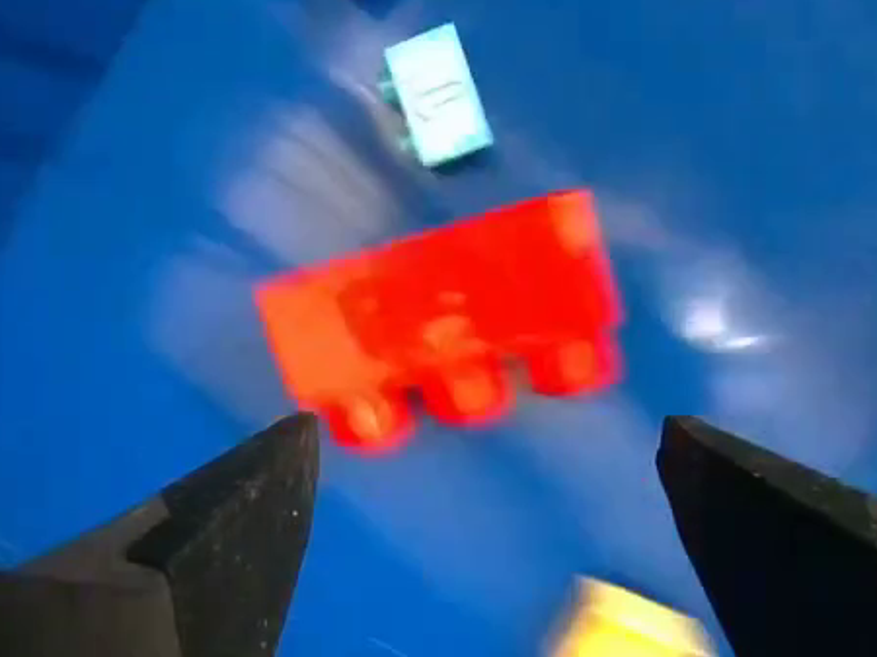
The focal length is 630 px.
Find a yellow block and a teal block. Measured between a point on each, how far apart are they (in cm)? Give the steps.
Yellow block: at (628, 632), depth ≈ 20.9 cm
Teal block: at (437, 96), depth ≈ 18.8 cm
Offset in the image plane ≈ 18.3 cm
Depth offset = 20.9 - 18.8 = 2.1 cm
Straight-line distance = √(offset in the image plane² + depth offset²) = √(18.3² + 2.1²) = 18.4 cm
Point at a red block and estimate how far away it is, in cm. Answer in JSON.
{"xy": [443, 318], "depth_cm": 18.1}
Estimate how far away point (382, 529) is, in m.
0.228
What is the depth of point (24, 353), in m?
0.229
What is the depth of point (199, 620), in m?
0.064
